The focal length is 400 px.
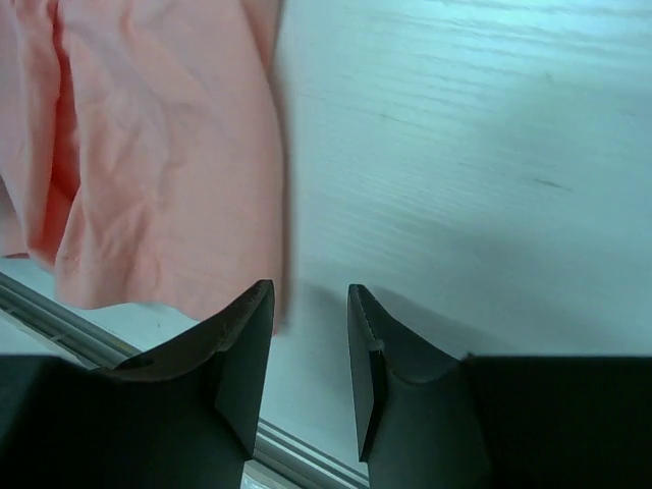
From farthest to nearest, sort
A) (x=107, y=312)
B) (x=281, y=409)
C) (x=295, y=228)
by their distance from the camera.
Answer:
(x=107, y=312), (x=281, y=409), (x=295, y=228)

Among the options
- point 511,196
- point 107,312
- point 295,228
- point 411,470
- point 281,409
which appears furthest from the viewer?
point 107,312

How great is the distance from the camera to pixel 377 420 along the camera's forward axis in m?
0.081

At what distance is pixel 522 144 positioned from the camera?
0.134m

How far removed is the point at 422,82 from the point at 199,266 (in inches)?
5.46

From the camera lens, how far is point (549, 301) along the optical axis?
142mm

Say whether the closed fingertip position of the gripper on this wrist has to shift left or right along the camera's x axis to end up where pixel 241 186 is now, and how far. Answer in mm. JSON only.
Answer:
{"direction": "left", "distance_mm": 33}

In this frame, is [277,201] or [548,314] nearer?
[548,314]

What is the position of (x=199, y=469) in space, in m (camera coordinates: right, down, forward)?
(-0.024, 0.041, 0.075)

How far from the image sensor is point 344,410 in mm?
192

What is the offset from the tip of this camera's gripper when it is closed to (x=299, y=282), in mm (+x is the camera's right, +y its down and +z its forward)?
(-6, -2, 36)

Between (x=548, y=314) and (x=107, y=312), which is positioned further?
(x=107, y=312)

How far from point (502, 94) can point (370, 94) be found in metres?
0.047

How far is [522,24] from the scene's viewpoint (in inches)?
4.96

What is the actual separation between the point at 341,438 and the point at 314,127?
5.83 inches

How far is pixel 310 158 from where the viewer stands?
168 millimetres

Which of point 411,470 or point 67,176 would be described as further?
point 67,176

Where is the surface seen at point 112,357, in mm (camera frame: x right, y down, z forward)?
(-143, 71, 265)

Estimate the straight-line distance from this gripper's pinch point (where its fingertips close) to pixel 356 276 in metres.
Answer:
0.030

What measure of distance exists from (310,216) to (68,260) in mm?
146

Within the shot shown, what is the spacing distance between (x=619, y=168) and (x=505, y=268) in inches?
1.86

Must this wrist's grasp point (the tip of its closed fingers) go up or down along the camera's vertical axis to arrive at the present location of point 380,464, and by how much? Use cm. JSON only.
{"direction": "down", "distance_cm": 2.4}

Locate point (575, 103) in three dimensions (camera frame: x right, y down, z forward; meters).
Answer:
(0.079, -0.047, 0.125)

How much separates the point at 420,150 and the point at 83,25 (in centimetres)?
18.9

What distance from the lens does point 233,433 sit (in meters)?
0.093

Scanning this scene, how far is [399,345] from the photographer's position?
3.48 inches

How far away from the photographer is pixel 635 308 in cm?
13.1
